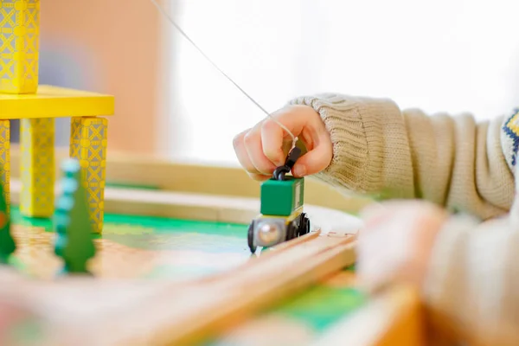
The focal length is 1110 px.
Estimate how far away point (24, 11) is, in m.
0.71
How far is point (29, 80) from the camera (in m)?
0.71
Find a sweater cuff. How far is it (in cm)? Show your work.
Location: (365, 144)
Edges: (327, 93), (403, 197)
Size in pixels = √((403 - 327)² + (197 - 93)²) = 129 px
Real size ≈ 9.2 cm
Distance = focal length · real size / size in pixels = 1110 · 9.2 / 129 = 79.2 cm
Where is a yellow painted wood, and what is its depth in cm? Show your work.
Location: (92, 162)
Edges: (86, 118), (99, 233)
Size in pixels = √((99 - 86)² + (233 - 118)²) = 116 px
Real size ≈ 7.5 cm
Distance = focal length · real size / size in pixels = 1110 · 7.5 / 116 = 71.8 cm
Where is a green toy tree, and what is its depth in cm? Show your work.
Location: (73, 221)
Edges: (70, 159), (75, 272)
Size in pixels = √((75 - 70)² + (272 - 159)²) = 113 px
Real size ≈ 5.6 cm
Distance = focal length · real size / size in pixels = 1110 · 5.6 / 113 = 55.0 cm
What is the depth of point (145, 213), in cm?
80.4
